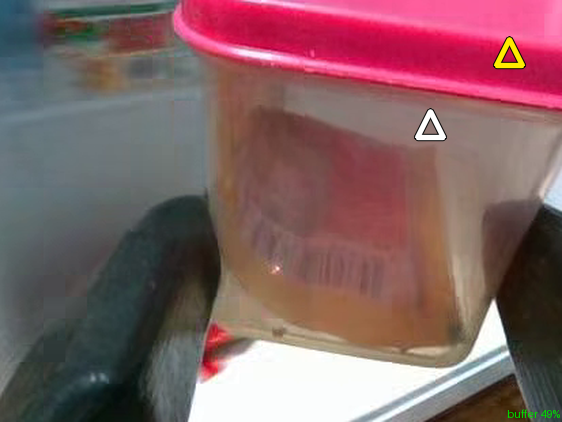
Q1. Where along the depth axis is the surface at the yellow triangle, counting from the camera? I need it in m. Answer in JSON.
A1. {"answer_m": 0.059}

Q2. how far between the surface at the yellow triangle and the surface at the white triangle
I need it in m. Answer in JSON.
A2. {"answer_m": 0.013}

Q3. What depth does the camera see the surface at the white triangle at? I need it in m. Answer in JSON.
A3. {"answer_m": 0.069}

